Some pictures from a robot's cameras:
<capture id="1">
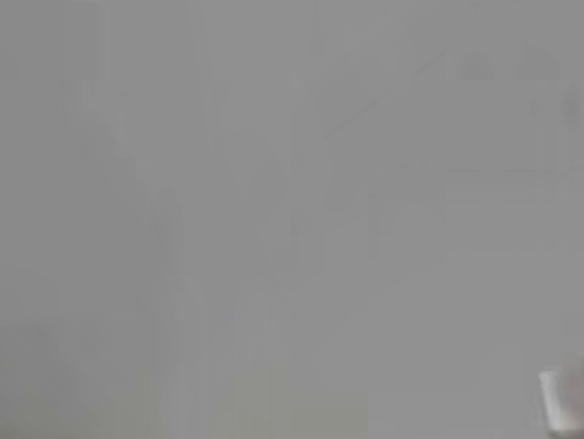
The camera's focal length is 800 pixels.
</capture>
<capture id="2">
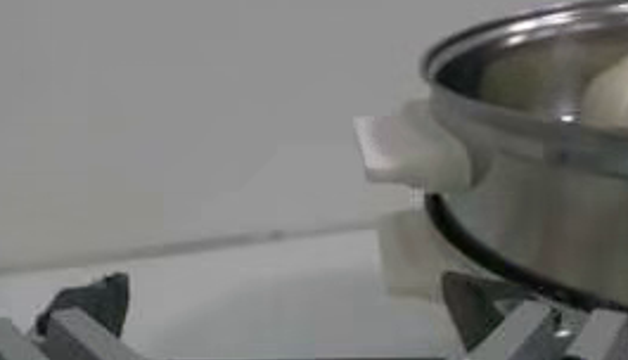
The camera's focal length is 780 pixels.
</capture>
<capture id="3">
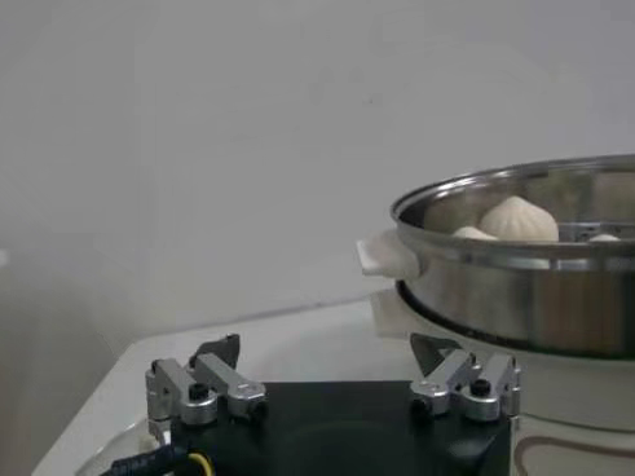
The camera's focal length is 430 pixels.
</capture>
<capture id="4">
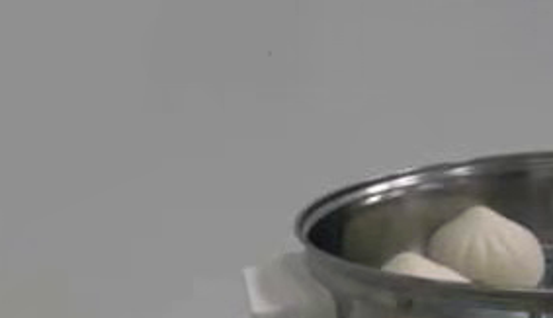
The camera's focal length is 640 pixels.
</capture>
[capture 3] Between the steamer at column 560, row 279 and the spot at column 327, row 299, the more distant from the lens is the spot at column 327, row 299.
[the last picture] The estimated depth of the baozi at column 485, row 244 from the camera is 451 millimetres.
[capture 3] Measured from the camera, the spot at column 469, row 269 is 281 millimetres away.
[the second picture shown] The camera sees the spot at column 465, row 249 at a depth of 345 millimetres.
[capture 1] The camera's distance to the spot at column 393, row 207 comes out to 685 millimetres.
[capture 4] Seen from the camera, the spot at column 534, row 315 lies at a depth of 263 millimetres.
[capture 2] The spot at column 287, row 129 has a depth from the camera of 716 millimetres.
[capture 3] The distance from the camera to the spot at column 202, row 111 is 646 millimetres.
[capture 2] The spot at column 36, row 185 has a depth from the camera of 712 millimetres.
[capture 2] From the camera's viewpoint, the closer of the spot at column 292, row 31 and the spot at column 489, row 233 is the spot at column 489, row 233.
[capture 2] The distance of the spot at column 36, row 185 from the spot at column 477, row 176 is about 503 millimetres.
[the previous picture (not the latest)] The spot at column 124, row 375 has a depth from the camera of 616 millimetres.
